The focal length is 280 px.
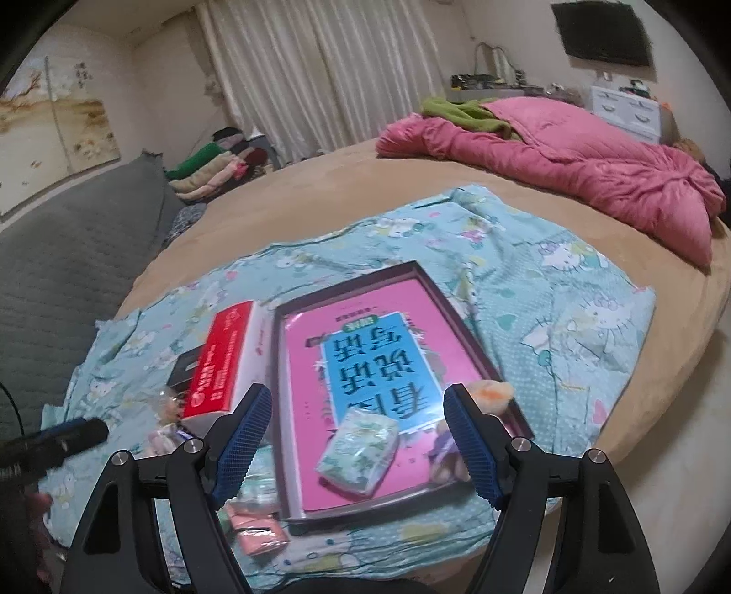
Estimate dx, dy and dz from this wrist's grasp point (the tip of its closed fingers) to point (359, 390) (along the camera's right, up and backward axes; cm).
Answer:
(-0.2, -5.0, -17.6)

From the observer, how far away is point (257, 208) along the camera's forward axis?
1014mm

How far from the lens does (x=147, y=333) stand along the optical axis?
1.853 ft

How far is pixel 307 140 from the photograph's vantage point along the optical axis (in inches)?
94.65

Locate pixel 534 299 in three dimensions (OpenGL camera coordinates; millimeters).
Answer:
(231, 19, -324)

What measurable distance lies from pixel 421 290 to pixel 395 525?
0.305m

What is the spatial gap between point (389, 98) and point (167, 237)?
8.212ft

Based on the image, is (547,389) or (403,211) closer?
(547,389)

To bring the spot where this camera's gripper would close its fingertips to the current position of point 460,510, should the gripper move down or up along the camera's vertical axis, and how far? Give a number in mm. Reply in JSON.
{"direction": "down", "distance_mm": 131}

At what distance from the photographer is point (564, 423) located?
201mm

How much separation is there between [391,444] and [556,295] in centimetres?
28.6

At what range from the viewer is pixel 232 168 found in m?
1.619

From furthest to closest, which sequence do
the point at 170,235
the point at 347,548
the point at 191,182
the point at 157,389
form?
the point at 191,182 → the point at 170,235 → the point at 157,389 → the point at 347,548

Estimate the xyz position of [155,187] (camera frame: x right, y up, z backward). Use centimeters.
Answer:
(-127.6, 78.0, -128.2)

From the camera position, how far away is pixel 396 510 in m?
0.200

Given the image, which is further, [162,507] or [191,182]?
[191,182]

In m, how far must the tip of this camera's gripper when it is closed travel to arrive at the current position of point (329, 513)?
0.153

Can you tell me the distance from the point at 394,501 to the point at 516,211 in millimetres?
537

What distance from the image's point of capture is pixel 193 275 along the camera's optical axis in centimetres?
71.1

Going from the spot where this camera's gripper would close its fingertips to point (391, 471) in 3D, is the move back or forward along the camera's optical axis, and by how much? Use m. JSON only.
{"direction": "forward", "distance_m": 0.099}

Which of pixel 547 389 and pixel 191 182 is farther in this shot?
pixel 191 182

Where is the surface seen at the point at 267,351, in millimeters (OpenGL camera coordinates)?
(-117, -48, -339)

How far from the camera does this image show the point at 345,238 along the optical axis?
1.974 ft

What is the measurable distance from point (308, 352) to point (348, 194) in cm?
61.8

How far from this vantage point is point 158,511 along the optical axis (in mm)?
221

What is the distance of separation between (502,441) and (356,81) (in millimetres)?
3108

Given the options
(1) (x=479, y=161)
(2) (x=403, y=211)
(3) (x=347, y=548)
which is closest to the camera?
(3) (x=347, y=548)
